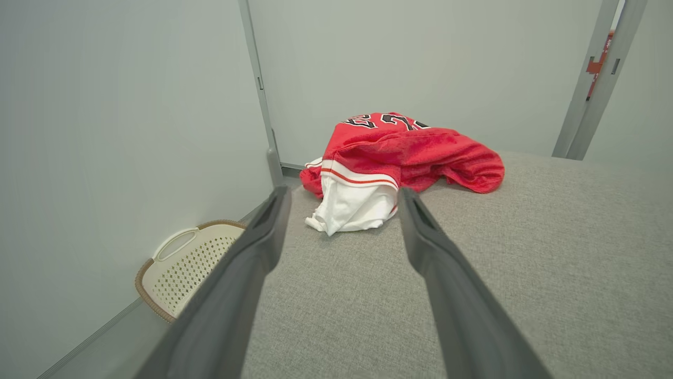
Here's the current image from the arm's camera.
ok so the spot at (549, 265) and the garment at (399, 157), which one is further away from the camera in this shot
the garment at (399, 157)

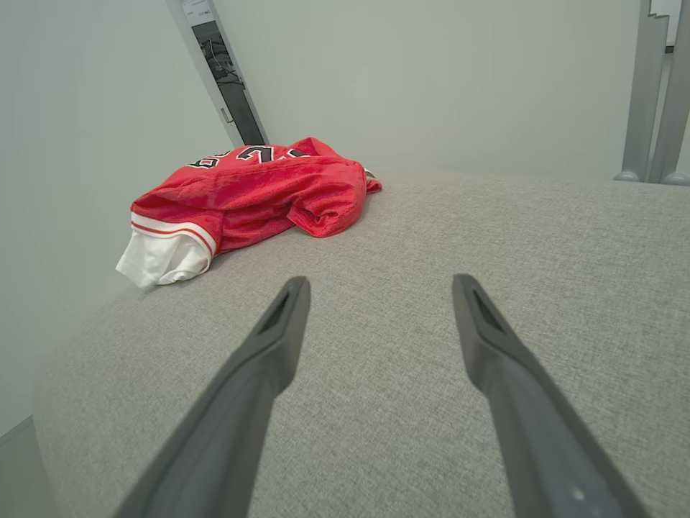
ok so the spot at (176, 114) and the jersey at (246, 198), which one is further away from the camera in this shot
the spot at (176, 114)

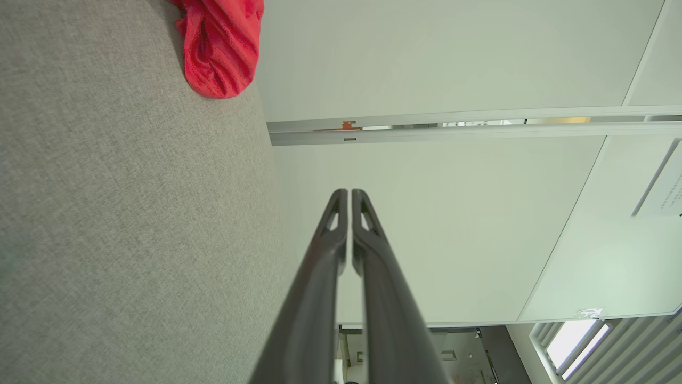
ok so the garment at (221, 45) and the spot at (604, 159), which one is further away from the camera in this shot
the spot at (604, 159)

